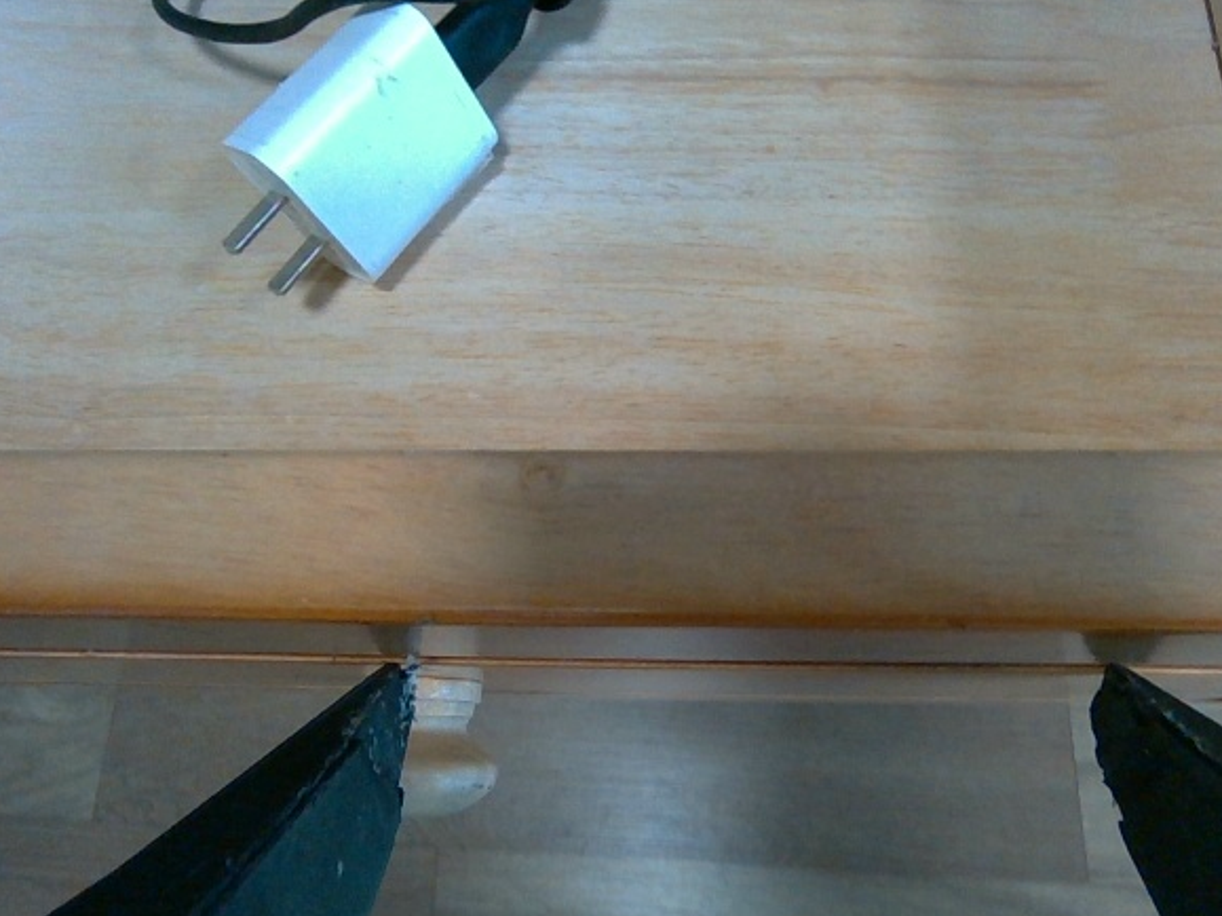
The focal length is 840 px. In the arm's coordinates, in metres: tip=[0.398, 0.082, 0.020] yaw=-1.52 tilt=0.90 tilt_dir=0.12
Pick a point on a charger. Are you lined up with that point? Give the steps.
Charger: at (376, 134)
Spot straight below the gripper: (732, 681)
Offset right in the image ~ -0.069 m
Offset up in the image ~ 0.109 m
Image right, in the arm's axes = (cos(yaw), sin(yaw)) = (cos(-1.52), sin(-1.52)) = (0.051, -0.999)
Image up, in the arm's axes = (-sin(yaw), cos(yaw)) = (0.999, 0.051)
Move = offset right * image right + offset up * image up = -0.069 * (0.051, -0.999) + 0.109 * (0.999, 0.051) = (0.105, 0.074) m
New position = tip + move = (0.398, 0.082) + (0.105, 0.074) = (0.503, 0.156) m
Distance to move = sqrt(0.105**2 + 0.074**2) = 0.128 m
Lined up (within 0.02 m)? 0.128 >= 0.02, so no
